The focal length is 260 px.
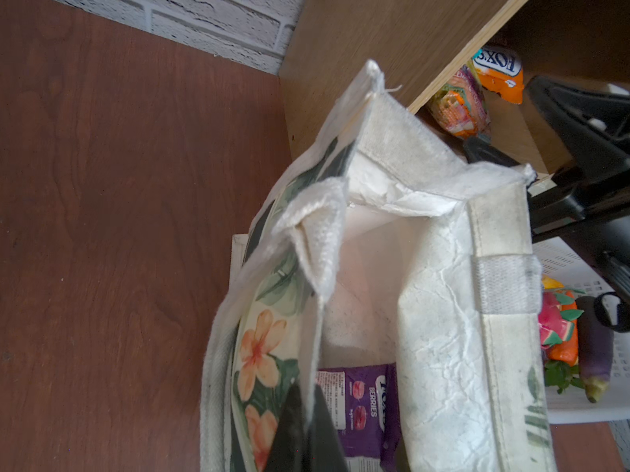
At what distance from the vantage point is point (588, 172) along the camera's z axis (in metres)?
0.182

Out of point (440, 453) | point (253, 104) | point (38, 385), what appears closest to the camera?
point (440, 453)

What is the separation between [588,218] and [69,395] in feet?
1.421

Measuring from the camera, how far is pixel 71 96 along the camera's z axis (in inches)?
11.91

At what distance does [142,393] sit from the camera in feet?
0.787

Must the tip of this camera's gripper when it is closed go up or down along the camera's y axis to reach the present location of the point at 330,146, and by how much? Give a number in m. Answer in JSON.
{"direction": "up", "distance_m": 0.091}

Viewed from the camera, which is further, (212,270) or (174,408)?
(212,270)

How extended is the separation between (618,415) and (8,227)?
0.790 meters

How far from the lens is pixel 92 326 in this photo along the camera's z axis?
240 mm

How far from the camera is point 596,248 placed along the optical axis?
0.680 ft

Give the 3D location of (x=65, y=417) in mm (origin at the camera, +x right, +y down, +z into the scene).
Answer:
(-212, 144, 211)

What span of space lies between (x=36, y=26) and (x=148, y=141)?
0.177 metres

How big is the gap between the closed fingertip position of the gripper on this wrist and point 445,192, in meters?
0.122

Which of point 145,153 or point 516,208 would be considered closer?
point 516,208

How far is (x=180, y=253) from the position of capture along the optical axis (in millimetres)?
297

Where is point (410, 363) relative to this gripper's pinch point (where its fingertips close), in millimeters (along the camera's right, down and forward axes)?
(60, 16, 64)

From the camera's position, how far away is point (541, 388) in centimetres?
15.4

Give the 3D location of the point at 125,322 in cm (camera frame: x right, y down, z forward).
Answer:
(-18.8, 8.0, 25.3)

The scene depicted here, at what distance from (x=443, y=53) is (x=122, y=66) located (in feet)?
1.257

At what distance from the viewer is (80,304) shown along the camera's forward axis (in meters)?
0.242

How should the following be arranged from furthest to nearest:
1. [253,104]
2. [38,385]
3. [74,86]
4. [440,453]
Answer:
[253,104] → [74,86] → [38,385] → [440,453]

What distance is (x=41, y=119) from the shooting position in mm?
280

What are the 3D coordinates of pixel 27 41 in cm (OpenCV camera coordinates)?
(-33.2, -21.1, 30.2)

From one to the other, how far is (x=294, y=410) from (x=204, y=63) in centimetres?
46.8

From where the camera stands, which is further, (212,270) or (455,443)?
(212,270)

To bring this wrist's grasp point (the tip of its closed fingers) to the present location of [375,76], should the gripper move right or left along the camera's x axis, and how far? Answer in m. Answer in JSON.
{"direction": "right", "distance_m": 0.029}

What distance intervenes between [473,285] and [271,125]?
0.362 meters
